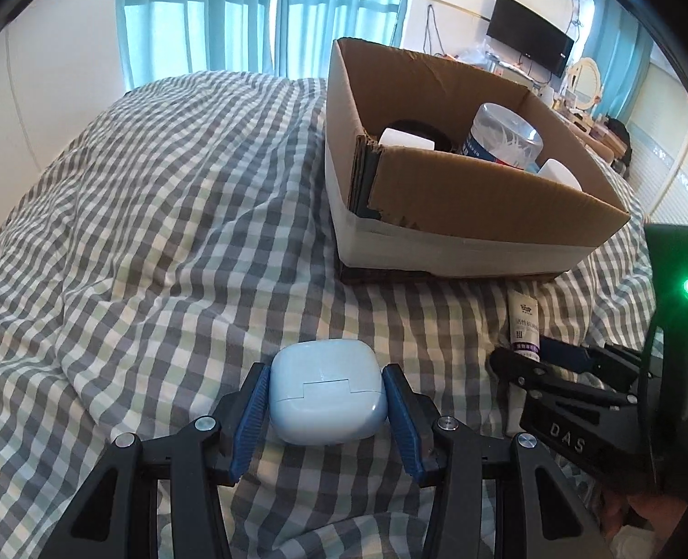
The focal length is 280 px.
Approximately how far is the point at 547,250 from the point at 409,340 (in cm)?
11.6

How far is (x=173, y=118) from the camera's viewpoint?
0.787ft

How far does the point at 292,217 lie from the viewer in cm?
18.1

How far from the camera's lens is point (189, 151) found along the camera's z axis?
0.703 feet

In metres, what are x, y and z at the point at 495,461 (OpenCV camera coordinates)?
(0.046, 0.052, 0.061)

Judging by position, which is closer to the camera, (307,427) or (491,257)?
(307,427)

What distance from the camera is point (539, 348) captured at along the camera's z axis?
0.169 m

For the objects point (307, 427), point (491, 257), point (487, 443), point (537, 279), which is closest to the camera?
point (487, 443)

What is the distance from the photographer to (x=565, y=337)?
185 mm

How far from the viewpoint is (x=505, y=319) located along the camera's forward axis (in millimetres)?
191

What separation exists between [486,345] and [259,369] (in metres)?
0.149

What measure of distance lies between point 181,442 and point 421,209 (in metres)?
0.125

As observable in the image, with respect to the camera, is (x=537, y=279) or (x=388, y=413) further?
(x=537, y=279)

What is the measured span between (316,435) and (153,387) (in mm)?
83

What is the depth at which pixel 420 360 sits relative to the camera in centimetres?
15.7

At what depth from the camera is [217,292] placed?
150mm

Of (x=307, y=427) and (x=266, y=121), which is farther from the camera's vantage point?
(x=266, y=121)

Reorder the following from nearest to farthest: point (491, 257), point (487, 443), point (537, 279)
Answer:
point (487, 443) → point (491, 257) → point (537, 279)

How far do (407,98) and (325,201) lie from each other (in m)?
0.151

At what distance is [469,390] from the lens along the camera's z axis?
0.152 m

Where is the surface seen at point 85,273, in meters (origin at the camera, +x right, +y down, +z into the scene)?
(-0.196, -0.009, 0.147)

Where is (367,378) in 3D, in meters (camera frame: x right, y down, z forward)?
(0.009, 0.039, 0.105)

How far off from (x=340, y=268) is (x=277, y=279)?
4.2 cm
